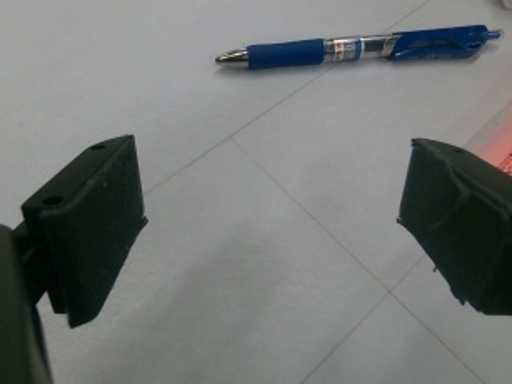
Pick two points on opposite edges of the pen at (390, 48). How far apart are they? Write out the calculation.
True size: about 14.7 cm
Opposite edges: (217, 63), (496, 39)
Size in pixels = sqrt((496 - 217)^2 + (63 - 39)^2) = 280 px
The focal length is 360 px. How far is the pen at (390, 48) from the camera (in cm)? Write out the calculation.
Distance = focal length * true size / size in pixels = 360 * 14.7 / 280 = 18.9 cm
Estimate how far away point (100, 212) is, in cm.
8.3
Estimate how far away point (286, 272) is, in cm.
13.6
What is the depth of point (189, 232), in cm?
14.4
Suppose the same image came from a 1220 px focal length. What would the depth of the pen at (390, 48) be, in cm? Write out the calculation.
Distance = focal length * true size / size in pixels = 1220 * 14.7 / 280 = 64.0 cm
